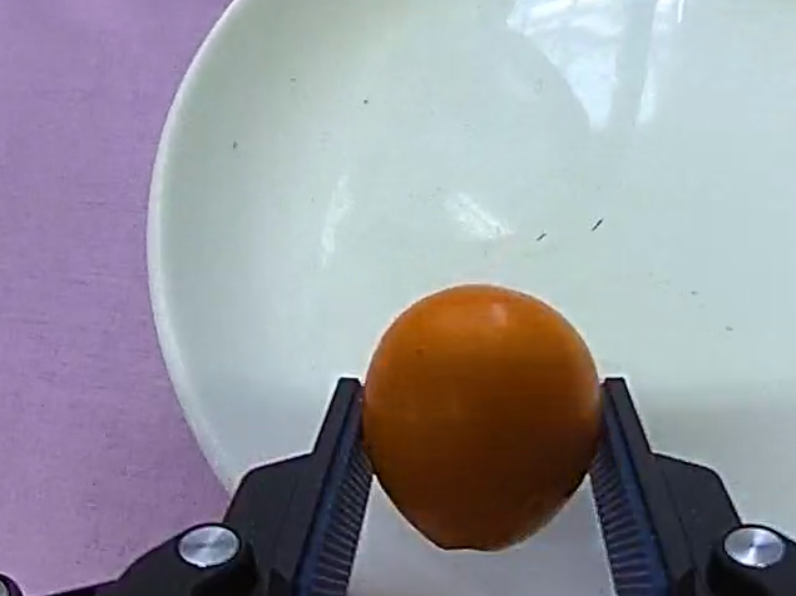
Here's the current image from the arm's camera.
The small orange seen at <485, 386> — how wide is it in reality? Answer: About 3.4 centimeters.
Which one's nearer, the small orange seen at <485, 386> or the white oval plate? Answer: The small orange.
